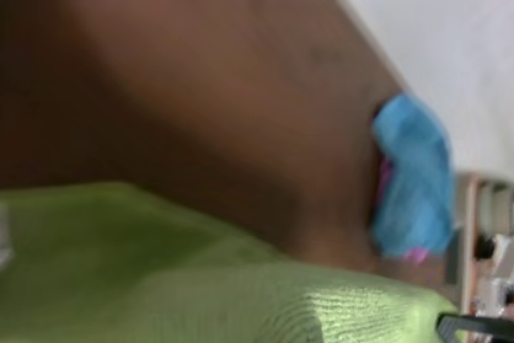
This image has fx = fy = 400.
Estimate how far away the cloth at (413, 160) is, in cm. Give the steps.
True size ≈ 24.5 cm
Edges: (412, 250), (414, 100)
Apparent size = √((414 − 412)² + (250 − 100)²) = 150 px
Depth = focal length × true size ÷ apparent size = 400 × 24.5 ÷ 150 = 65.3 cm
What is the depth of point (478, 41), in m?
0.62
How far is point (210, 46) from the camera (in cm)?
31.6
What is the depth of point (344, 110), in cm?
51.8
